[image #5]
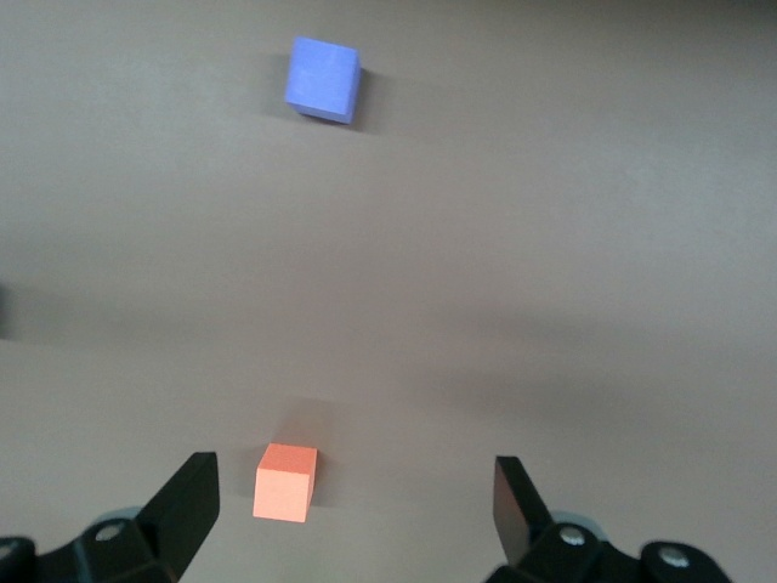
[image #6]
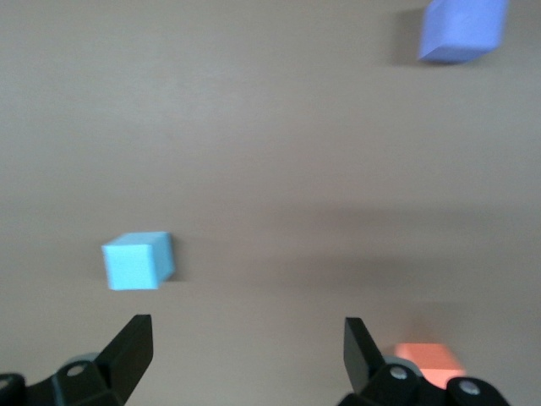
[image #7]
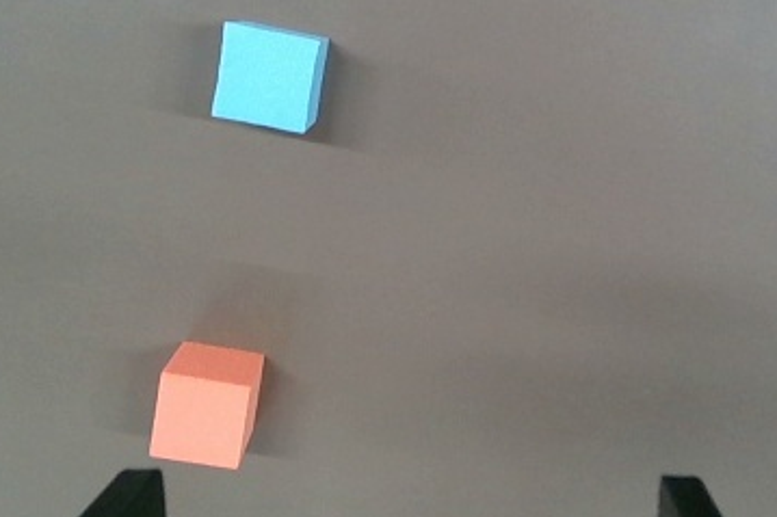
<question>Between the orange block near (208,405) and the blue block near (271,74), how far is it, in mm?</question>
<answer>228</answer>
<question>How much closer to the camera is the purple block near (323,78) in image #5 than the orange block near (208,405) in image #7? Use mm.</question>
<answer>119</answer>
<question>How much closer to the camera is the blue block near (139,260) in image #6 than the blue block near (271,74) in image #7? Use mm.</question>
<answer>114</answer>
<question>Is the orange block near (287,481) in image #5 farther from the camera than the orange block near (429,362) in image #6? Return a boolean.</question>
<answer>true</answer>
